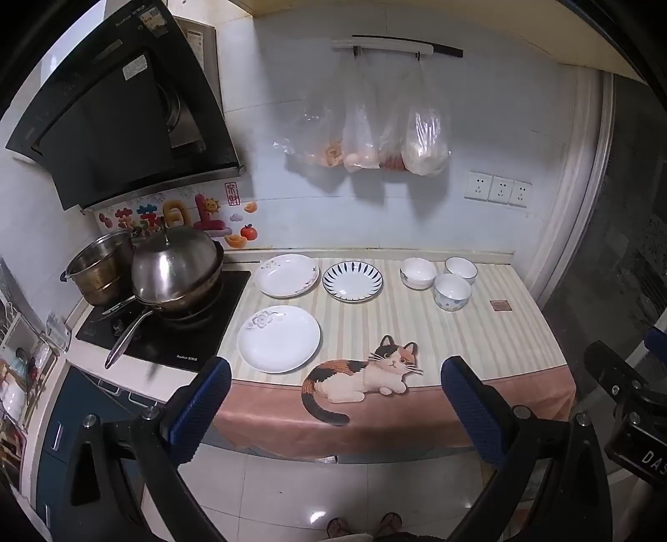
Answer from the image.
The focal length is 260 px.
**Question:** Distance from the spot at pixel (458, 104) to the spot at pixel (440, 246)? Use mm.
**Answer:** about 481 millimeters

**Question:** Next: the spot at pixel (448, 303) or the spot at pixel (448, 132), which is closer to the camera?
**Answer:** the spot at pixel (448, 132)

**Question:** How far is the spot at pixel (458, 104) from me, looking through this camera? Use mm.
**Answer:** about 506 millimeters

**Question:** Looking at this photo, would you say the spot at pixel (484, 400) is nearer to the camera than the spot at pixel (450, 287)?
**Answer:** yes

